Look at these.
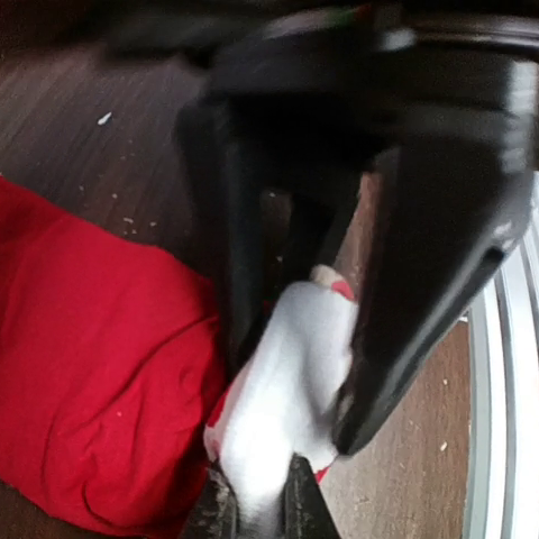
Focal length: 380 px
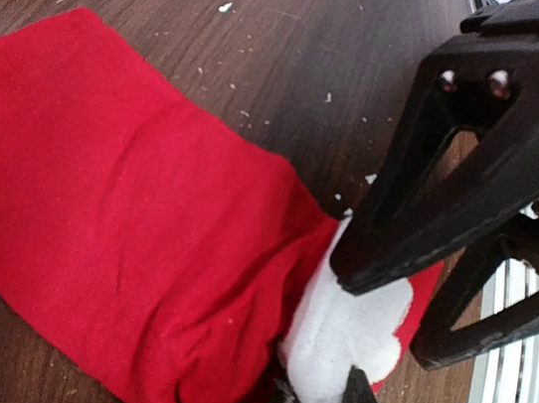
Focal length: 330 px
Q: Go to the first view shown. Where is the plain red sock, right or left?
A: left
